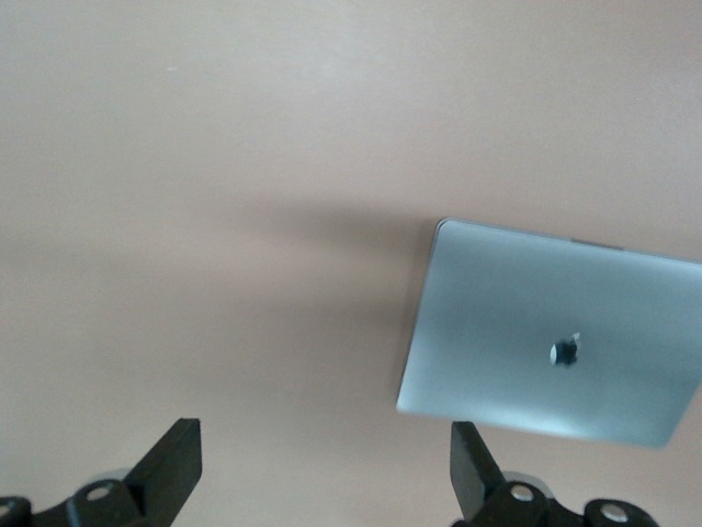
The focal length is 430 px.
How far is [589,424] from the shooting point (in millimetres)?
452

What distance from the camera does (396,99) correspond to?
1.183 ft

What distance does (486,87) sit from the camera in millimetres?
357

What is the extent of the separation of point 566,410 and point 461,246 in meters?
0.22

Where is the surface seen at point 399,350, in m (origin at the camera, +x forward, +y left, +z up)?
(0.435, -0.046, -0.084)

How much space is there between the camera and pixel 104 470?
0.49m

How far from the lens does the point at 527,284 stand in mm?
404

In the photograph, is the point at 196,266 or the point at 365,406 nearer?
the point at 196,266

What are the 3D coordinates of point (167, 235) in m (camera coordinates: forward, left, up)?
(0.399, 0.176, 0.031)

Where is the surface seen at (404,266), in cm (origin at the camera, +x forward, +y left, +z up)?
(40.8, -4.8, 0.2)

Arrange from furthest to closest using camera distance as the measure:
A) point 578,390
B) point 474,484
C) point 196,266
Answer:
point 578,390
point 196,266
point 474,484

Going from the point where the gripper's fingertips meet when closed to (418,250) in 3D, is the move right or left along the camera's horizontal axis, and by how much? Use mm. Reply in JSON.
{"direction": "right", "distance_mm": 71}

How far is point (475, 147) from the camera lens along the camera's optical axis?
373 millimetres

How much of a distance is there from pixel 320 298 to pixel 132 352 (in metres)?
0.21

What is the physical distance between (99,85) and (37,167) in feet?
0.32

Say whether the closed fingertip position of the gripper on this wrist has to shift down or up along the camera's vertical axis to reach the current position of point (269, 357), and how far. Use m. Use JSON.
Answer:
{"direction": "down", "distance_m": 0.030}

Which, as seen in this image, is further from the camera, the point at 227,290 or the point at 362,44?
the point at 227,290

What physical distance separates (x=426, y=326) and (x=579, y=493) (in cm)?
28.6

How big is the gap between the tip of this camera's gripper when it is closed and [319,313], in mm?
261

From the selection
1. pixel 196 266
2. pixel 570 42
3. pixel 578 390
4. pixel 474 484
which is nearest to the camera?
pixel 474 484

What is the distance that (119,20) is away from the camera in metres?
0.34

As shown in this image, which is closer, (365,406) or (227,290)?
(227,290)

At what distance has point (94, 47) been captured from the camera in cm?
35.0

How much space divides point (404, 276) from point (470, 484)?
0.29 metres

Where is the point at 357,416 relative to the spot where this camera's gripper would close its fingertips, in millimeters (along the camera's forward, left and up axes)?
(295, -13, -98)

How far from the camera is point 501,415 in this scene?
448 millimetres

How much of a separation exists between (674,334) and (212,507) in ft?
1.77
